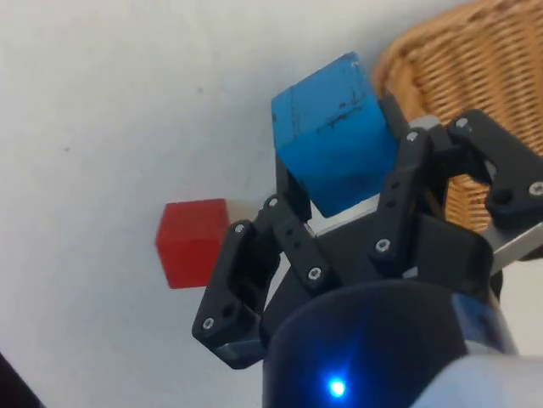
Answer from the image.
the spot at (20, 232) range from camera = 17.3 inches.
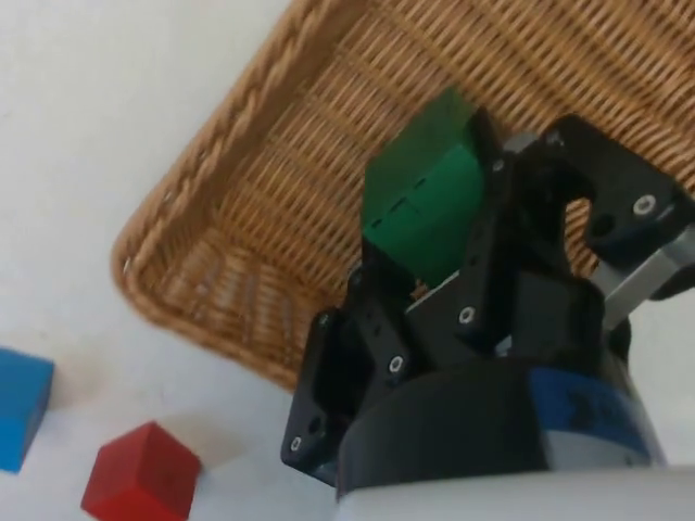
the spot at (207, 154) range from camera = 10.3 inches.
